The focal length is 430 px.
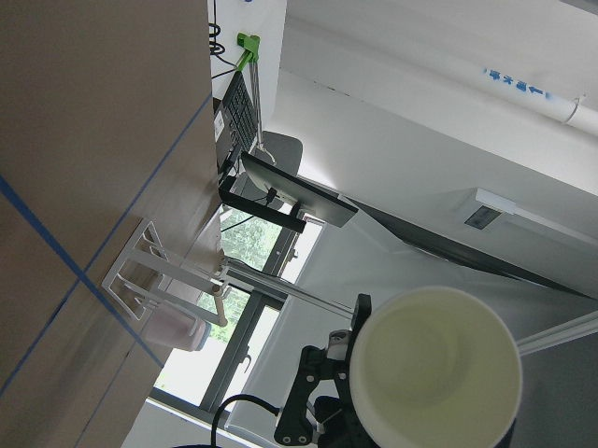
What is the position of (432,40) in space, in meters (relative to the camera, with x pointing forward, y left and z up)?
(2.515, -0.768, 1.079)

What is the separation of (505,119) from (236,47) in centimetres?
182.1

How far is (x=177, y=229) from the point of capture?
3.048 feet

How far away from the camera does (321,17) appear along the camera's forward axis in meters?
2.424

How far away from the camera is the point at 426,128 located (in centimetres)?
232.2

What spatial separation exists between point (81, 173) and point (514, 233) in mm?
2803

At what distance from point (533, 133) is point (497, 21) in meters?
0.662

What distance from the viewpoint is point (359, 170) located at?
2.848m

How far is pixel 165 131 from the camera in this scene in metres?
0.683

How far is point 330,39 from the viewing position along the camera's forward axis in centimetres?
247.2

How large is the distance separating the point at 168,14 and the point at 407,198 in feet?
8.233

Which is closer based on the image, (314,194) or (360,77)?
(314,194)

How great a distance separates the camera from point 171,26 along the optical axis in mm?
572

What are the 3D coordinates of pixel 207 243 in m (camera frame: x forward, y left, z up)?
(1.222, 0.257, -0.047)

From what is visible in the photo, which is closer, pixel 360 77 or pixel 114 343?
pixel 114 343

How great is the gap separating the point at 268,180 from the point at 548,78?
2.181 meters

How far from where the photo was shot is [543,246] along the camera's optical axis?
2.795 meters

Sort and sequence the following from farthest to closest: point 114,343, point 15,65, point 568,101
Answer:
point 568,101, point 114,343, point 15,65

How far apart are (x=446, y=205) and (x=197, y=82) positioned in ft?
7.792

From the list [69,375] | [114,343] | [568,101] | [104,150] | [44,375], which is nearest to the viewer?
[104,150]

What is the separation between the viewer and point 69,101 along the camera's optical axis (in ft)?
1.453

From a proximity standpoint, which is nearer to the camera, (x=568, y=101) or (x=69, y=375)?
(x=69, y=375)

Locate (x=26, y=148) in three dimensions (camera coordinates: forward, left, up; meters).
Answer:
(0.412, 0.259, 0.074)
